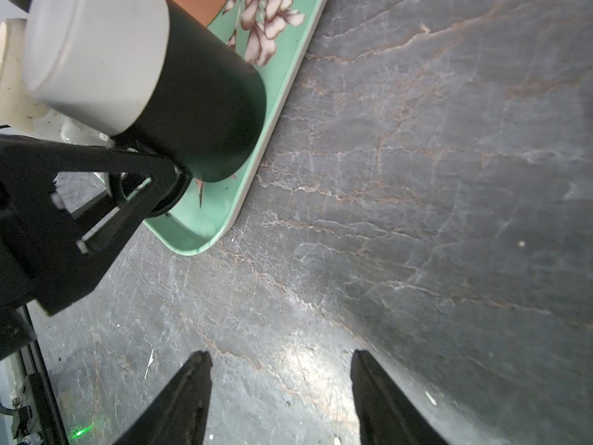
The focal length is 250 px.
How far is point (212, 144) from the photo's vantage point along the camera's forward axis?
149mm

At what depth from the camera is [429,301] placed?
117mm

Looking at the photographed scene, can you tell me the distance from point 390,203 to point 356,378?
0.253 feet

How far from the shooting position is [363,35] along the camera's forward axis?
0.476 feet

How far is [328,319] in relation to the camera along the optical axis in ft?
0.450

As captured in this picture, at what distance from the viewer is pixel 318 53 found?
6.22 inches

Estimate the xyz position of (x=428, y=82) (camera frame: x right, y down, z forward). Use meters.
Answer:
(0.065, -0.065, 0.127)

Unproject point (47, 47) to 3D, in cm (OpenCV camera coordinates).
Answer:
(-10.5, -6.9, 9.7)

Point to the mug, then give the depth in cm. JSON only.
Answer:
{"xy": [148, 88], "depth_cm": 11.2}

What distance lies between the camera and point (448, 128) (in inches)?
4.75

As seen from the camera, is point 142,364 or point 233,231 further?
point 142,364

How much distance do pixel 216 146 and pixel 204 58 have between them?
4.4 cm

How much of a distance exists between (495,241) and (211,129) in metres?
0.149

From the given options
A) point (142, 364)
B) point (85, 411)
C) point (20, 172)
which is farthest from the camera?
point (85, 411)

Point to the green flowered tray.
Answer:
[202, 234]

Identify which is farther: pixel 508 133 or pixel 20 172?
pixel 508 133

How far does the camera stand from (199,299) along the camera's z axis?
0.184 meters

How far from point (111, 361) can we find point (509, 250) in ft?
1.040

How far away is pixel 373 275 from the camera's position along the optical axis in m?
0.129
